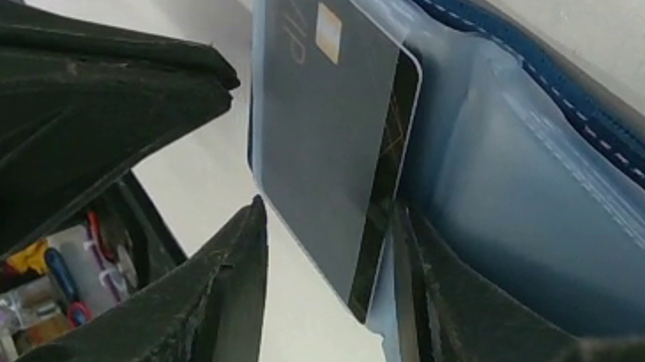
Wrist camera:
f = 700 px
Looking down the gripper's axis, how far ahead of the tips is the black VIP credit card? 0.019 meters.
